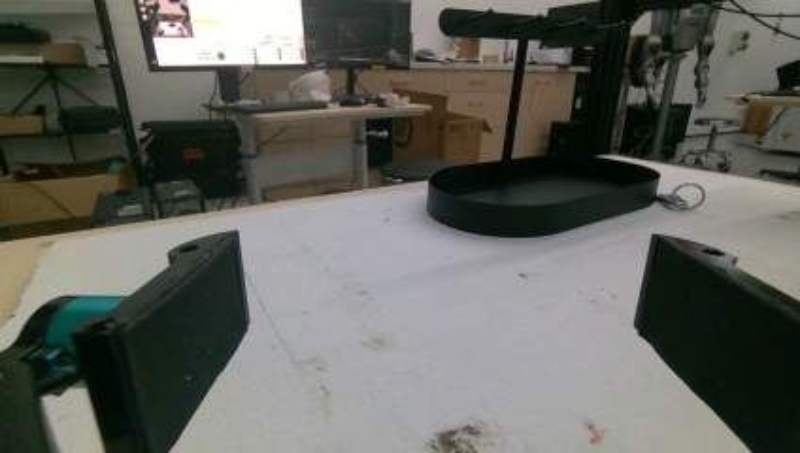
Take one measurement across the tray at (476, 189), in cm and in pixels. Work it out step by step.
Physical size ≈ 25.9 cm
Opposite edges: (427, 207), (658, 184)
Size in the image = √((658 - 427)² + (207 - 184)²) = 232 px
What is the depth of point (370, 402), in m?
0.18
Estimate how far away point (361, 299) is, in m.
0.28
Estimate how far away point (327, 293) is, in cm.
28.3
